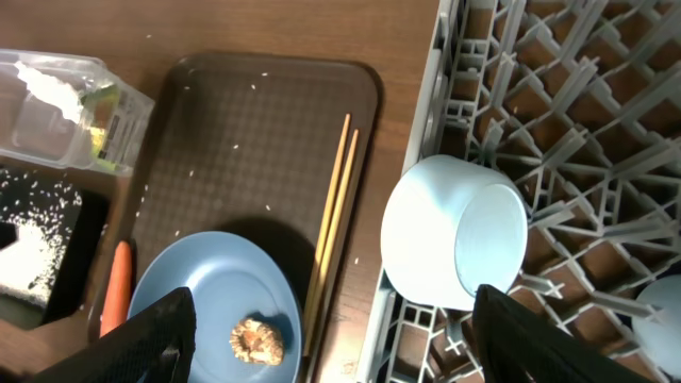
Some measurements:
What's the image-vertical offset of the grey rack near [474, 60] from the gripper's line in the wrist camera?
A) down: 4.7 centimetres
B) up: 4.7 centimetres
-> B
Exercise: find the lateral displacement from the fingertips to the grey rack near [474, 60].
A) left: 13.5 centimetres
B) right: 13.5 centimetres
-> B
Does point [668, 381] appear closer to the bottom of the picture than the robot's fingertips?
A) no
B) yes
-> B
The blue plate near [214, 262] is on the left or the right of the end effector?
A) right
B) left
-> B
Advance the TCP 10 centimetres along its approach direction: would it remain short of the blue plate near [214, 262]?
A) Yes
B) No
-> A
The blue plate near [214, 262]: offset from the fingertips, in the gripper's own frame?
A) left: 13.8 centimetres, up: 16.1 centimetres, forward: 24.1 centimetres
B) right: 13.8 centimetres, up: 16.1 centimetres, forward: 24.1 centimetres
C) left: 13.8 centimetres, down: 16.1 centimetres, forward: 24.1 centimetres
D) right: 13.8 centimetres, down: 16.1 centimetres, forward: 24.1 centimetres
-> C
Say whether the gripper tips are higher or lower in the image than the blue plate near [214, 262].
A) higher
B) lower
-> B
